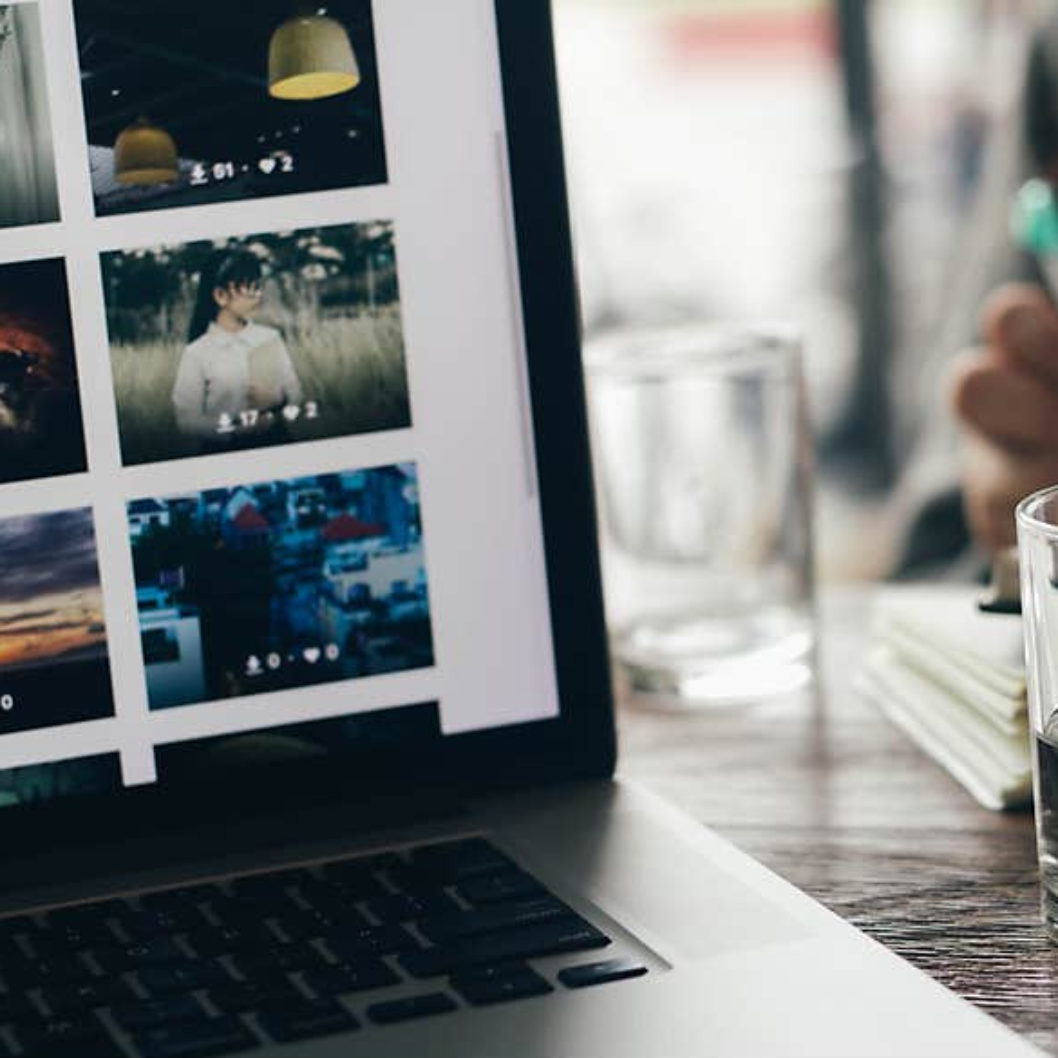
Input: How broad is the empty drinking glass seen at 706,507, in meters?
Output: I'd put it at 0.058 meters.
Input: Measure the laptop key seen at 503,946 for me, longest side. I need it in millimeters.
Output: close to 39 millimeters
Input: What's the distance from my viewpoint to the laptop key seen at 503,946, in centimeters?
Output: 60.6 centimeters, roughly.
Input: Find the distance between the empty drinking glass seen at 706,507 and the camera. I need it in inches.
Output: The empty drinking glass seen at 706,507 sits about 33.6 inches away.
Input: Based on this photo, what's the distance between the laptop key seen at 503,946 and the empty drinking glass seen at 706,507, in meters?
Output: Just about 0.266 meters.
